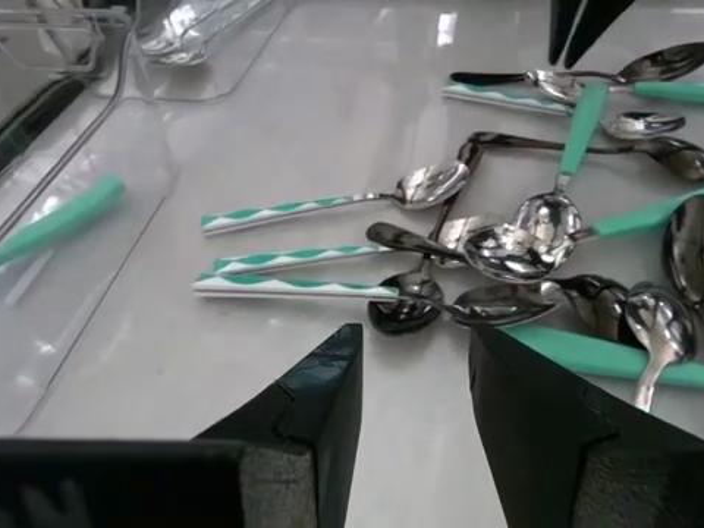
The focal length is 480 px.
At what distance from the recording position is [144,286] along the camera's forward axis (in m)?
0.295

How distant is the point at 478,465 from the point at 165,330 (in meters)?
0.183

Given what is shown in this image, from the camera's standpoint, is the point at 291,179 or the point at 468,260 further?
the point at 291,179

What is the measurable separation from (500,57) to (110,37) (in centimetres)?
37.0

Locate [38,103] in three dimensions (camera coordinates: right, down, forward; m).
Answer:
(-0.271, -0.139, 0.418)

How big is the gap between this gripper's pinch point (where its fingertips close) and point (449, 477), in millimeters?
128

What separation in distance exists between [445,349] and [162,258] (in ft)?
0.613

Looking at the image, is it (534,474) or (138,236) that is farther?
(138,236)

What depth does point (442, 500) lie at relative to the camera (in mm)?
203

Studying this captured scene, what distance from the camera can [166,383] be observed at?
25.2 cm

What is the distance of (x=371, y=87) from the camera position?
1.366 ft

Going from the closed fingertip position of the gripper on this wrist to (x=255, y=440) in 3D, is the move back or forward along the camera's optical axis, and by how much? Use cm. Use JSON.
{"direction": "back", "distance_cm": 5.1}

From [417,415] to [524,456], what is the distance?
15.9 centimetres

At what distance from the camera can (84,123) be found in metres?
0.412

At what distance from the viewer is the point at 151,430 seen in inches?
9.27

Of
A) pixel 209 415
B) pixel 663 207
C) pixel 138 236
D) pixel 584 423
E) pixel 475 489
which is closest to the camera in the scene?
pixel 584 423

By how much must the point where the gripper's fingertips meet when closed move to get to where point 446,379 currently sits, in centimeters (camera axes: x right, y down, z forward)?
(3.4, 3.8, 12.9)

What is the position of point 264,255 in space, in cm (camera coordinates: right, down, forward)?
(-5.3, -0.5, 29.1)

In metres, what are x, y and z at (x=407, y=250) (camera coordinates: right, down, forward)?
(0.033, -0.008, 0.285)

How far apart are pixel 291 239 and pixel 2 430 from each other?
181 millimetres

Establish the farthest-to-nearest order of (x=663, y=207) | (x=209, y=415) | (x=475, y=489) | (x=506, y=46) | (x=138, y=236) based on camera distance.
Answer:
(x=506, y=46)
(x=138, y=236)
(x=663, y=207)
(x=209, y=415)
(x=475, y=489)

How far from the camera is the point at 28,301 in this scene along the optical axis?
0.965 feet

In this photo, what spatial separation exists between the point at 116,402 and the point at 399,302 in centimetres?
15.5

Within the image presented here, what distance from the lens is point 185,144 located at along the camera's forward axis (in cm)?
38.4

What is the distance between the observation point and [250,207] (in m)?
0.332

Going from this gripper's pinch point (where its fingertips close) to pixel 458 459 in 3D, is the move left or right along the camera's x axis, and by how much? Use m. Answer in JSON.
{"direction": "right", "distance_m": 0.034}

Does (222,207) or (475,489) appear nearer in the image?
(475,489)
